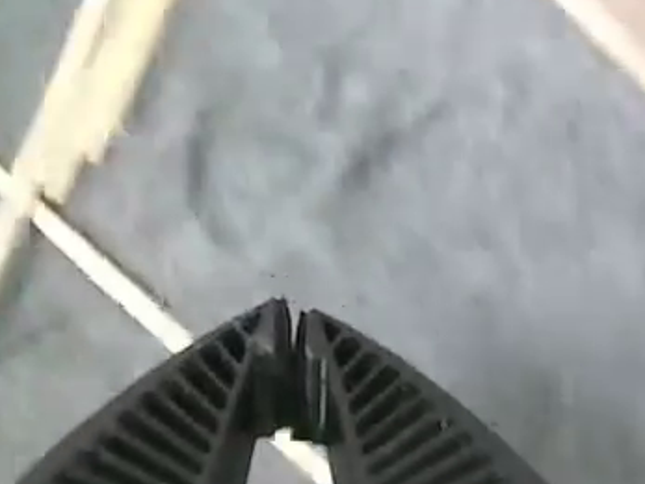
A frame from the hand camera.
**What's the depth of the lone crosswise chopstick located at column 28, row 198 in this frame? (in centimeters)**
22.4 cm

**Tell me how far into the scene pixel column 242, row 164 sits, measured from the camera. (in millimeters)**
229 mm

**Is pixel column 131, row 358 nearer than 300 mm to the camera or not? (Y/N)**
Y

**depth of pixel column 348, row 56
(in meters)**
0.238 m

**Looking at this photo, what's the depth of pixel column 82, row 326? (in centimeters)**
21.7 cm

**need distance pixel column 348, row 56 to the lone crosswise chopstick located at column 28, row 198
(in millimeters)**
95 mm

